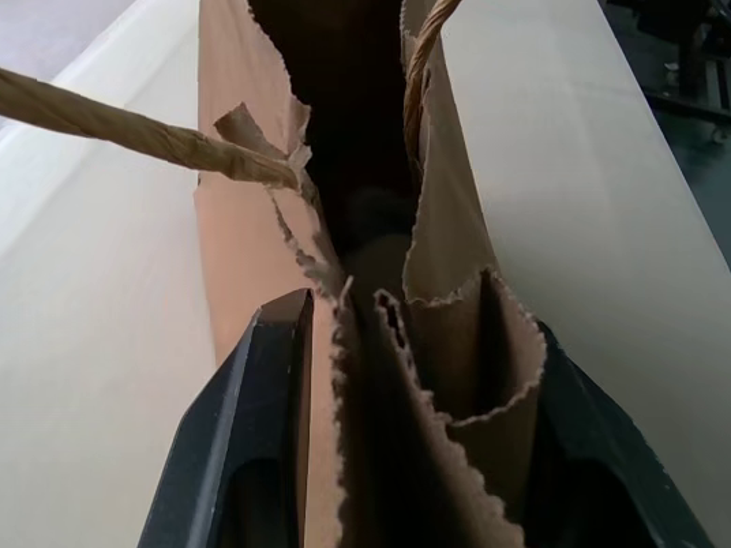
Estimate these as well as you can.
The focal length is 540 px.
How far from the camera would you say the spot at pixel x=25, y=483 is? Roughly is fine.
16 cm
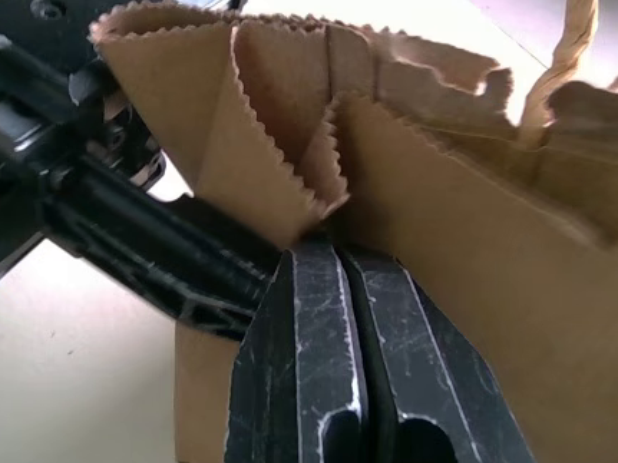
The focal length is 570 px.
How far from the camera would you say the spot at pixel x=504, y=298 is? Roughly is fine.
9 cm
